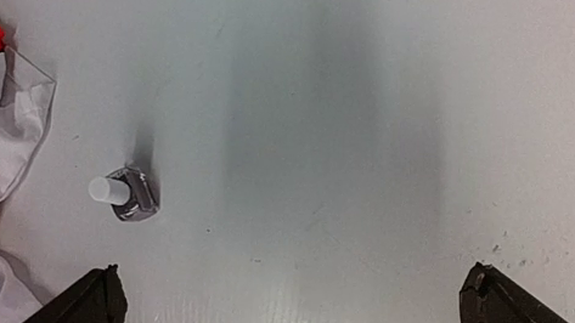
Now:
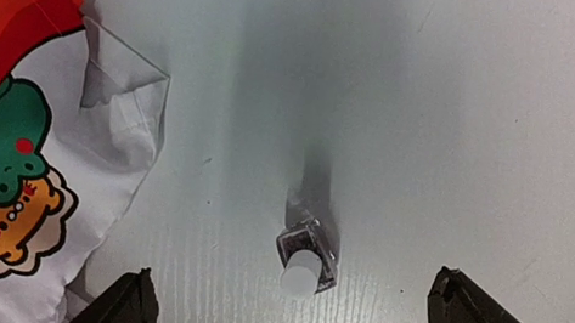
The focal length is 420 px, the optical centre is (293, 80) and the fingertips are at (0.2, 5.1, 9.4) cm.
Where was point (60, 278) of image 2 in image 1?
out of view
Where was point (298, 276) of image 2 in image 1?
[111, 198]
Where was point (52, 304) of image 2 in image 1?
out of view
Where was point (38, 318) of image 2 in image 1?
out of view
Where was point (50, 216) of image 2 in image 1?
out of view
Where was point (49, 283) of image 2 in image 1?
out of view
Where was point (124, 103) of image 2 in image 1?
[23, 97]
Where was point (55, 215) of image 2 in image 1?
out of view
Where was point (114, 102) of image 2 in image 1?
[17, 97]
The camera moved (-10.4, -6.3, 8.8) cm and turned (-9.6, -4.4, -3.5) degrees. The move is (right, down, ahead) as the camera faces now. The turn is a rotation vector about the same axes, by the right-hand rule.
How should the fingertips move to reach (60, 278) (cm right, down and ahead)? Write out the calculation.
In image 1: out of view, so can't triangulate
Depth by eye ≈ 19.4 cm
Right of the camera ≈ -13.2 cm
Down from the camera ≈ 11.2 cm
Offset = (right, down, depth) − fingertips = (-13.2, 11.2, 19.4) − (0.2, 5.1, 9.4) = (-13.4, 6.1, 10.0) cm
Between the fingers? no
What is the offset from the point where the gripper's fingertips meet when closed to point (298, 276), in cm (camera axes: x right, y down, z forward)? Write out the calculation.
In image 1: (111, 198)
Lens distortion: significant, but it mostly cancels in the depth
Corrected for the turn = (111, 198) rotated by (9.6, 4.4, 3.5) degrees = (149, 113)
Parallax in y = 113 − 276 = -163 px
Pixels from centre = 113 − 80 = 33 px
Depth = (focal length × move down − pixels from centre × move ahead) ÷ parallax = (420 × (-6.3) − 33 × 8.8) ÷ (-163) = (-2646 − 290.4) ÷ (-163) = -2936.4 ÷ (-163) = 18.0 cm
Right of the camera ≈ 0.2 cm
Down from the camera ≈ 9.1 cm
Offset = (right, down, depth) − fingertips = (0.2, 9.1, 18.0) − (0.2, 5.1, 9.4) = (0.0, 4.0, 8.6) cm
Between the fingers? no
